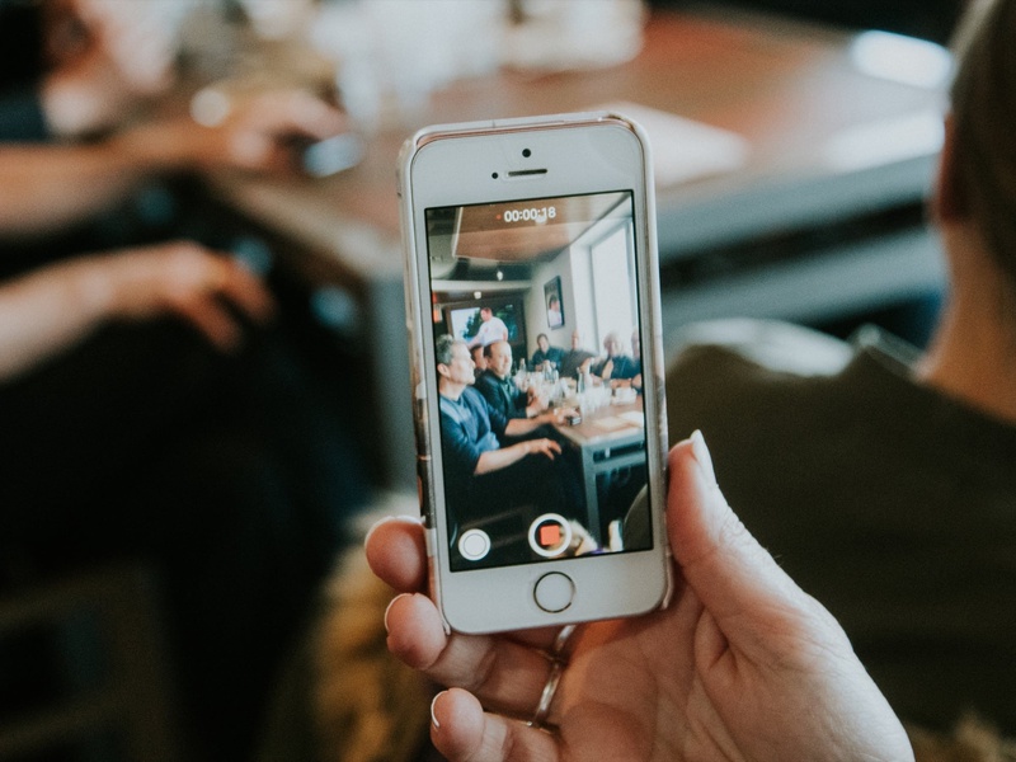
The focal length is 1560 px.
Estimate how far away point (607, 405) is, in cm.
38.4
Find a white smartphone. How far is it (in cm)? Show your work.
Location: (548, 371)
Endpoints: (525, 120), (551, 622)
Apparent span = √((551 − 525)² + (622 − 120)²) = 503 px
Actual span ≈ 12.4 cm
Depth = focal length × actual span ÷ apparent span = 1560 × 12.4 ÷ 503 = 38.5 cm
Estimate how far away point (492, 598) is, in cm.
39.4
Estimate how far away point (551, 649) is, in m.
0.410
